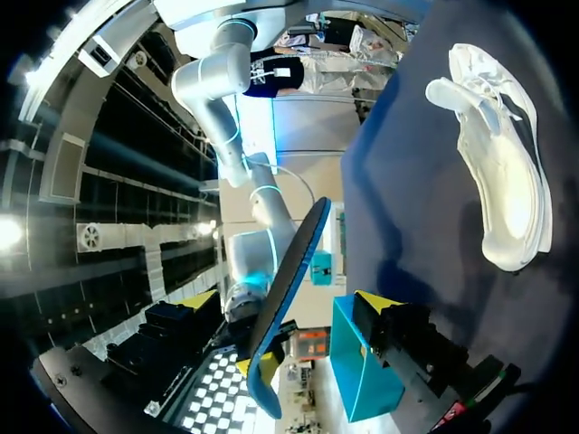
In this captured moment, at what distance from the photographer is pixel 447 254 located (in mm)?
255

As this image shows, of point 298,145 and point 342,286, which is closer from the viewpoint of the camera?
point 342,286

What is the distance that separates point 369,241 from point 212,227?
7209 millimetres

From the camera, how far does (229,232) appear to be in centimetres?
228.3

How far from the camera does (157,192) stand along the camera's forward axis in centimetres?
426.5

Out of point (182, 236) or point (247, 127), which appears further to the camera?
point (182, 236)

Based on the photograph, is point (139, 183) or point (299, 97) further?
point (139, 183)

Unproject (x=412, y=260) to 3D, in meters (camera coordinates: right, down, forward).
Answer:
(0.295, 0.093, 0.378)

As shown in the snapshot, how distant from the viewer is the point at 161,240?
4.450m

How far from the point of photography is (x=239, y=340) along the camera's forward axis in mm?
231

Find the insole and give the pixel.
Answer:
(298, 253)

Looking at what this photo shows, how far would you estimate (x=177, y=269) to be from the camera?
5.128m

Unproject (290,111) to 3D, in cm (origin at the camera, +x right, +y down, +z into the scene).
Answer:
(4.2, -139.8, 214.8)

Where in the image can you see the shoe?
(503,173)

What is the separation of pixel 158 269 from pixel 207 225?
9.224 feet

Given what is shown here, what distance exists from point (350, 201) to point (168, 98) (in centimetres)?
591.8

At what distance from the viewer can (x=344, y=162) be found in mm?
922

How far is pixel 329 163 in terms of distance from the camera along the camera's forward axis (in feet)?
7.111

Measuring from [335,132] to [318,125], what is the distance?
0.736 feet
